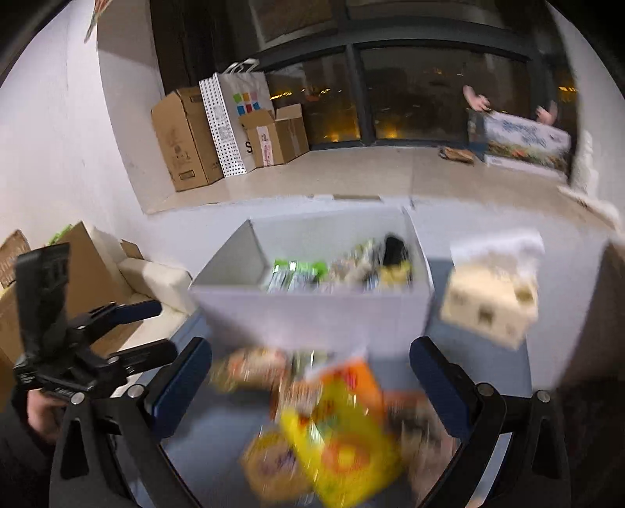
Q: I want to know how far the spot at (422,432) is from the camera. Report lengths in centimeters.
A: 18.5 centimeters
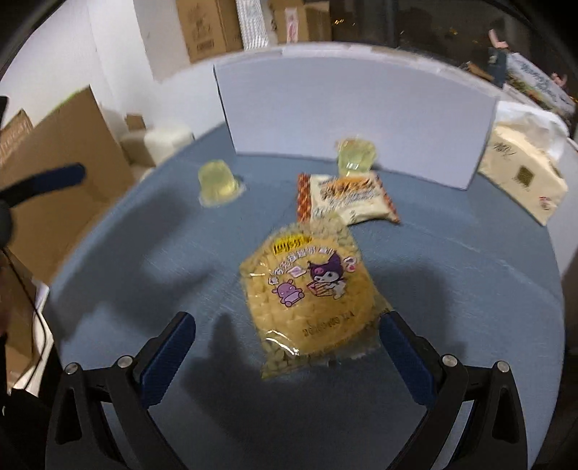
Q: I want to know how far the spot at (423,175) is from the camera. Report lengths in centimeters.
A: 19.4 centimeters
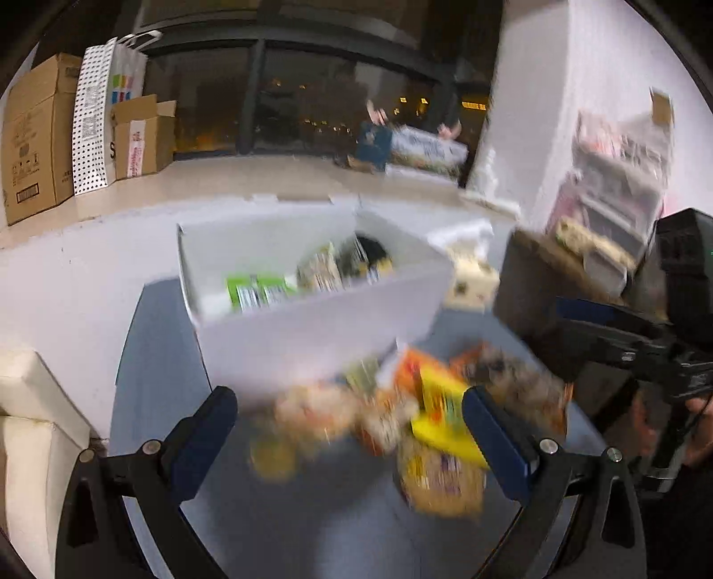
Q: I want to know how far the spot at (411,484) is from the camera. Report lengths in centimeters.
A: 18.8 centimeters
